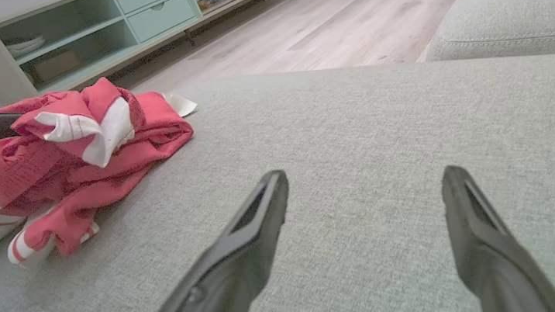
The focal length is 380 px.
(1) Judging from the image, how far is the surface at column 365, row 258 from the surface at column 283, row 161?
[1] 11.4 cm [2] 3.4 cm [3] 5.0 cm [4] 7.6 cm
Solution: 1
(2) Give me the depth of the surface at column 444, row 31.
[1] 36.3 cm [2] 50.8 cm
Solution: 2
(3) Distance, the surface at column 524, row 19 to the surface at column 444, row 31?
[1] 50.2 cm [2] 30.2 cm [3] 18.2 cm [4] 11.0 cm
Solution: 4
(4) Tell me how far into the scene the surface at column 331, row 251 sits, measured from the camera.
[1] 18.4 cm [2] 11.4 cm
Solution: 1
(5) I want to know how far the surface at column 283, row 161 is from the camera.
[1] 27.1 cm [2] 13.6 cm
Solution: 1
